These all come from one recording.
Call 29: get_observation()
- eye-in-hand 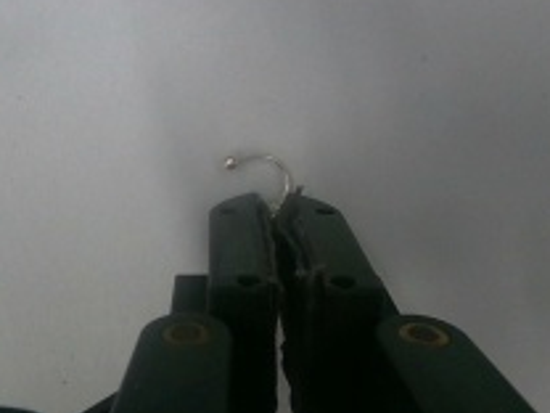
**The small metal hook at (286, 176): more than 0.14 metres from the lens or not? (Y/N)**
N

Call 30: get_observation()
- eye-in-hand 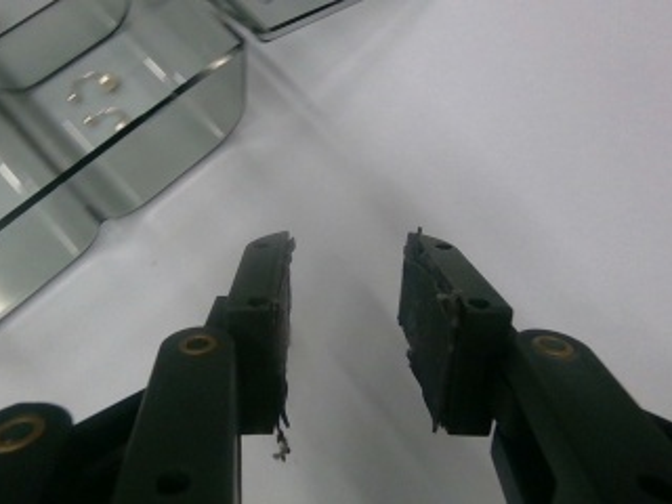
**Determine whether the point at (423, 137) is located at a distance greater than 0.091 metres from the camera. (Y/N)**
Y

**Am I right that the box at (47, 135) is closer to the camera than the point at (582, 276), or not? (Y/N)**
Y

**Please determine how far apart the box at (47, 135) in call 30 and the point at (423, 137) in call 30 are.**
about 0.136 metres

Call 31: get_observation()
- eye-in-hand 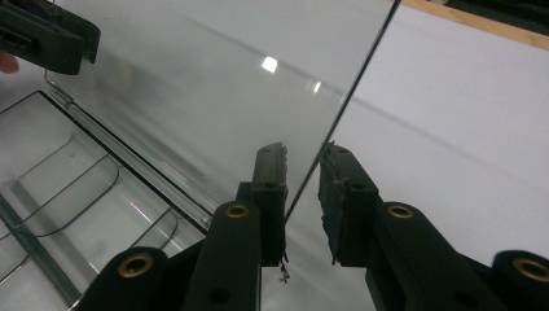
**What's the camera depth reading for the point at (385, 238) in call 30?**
about 0.164 metres

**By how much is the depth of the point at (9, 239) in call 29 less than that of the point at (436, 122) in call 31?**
0.108 metres

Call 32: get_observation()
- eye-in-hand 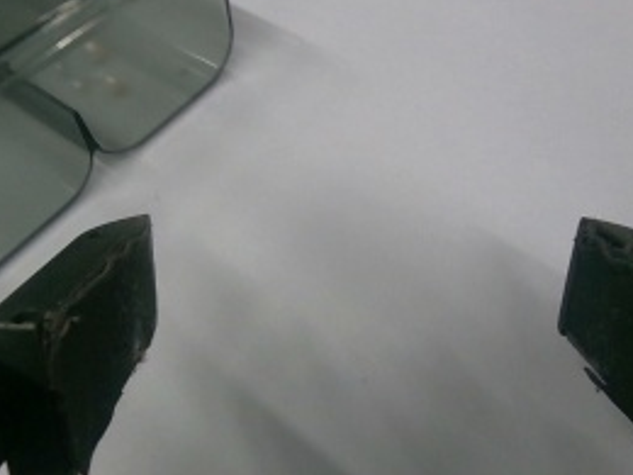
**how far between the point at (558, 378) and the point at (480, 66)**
about 0.107 metres

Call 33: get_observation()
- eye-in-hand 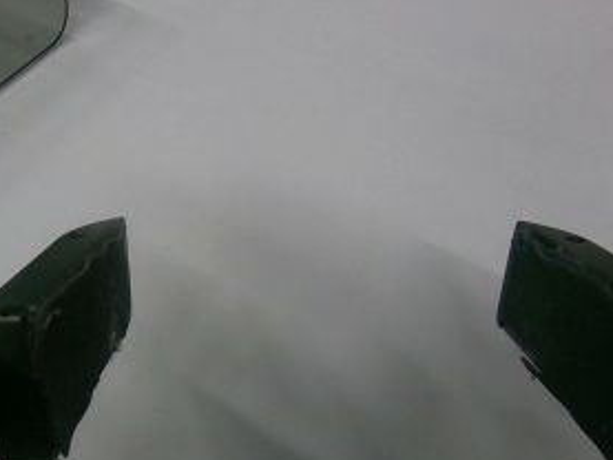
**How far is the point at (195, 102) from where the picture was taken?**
about 0.171 metres

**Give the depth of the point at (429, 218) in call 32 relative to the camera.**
about 0.147 metres

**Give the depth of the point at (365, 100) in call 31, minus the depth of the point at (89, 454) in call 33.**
0.115 metres

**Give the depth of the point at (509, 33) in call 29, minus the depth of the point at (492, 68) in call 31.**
-0.130 metres

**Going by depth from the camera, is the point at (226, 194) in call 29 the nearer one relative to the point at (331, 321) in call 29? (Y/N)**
N

